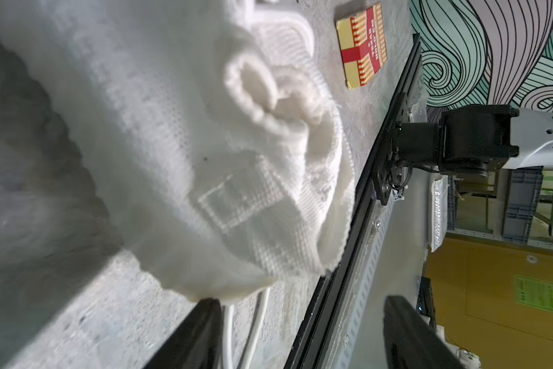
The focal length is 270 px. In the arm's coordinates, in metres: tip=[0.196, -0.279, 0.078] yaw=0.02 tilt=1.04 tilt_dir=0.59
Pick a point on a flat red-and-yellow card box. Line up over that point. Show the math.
Flat red-and-yellow card box: at (363, 48)
Where the gripper would land: (182, 263)
Error right in the picture ≈ 0.186 m
Error up in the picture ≈ 0.161 m
Picture right, in the arm's axes = (cos(yaw), sin(yaw)) = (cos(0.02), sin(0.02)) = (1.000, 0.020)
Picture up, in the arm's axes = (-sin(yaw), cos(yaw)) = (-0.020, 1.000)
Move = error right × picture right + error up × picture up = 0.186 × (1.000, 0.020) + 0.161 × (-0.020, 1.000) = (0.183, 0.165) m
Target = tip + move = (0.196, -0.279) + (0.183, 0.165) = (0.379, -0.114) m
Distance to move = √(0.183² + 0.165²) = 0.246 m
Already lined up (within 0.02 m)? 0.246 ≥ 0.02, so no
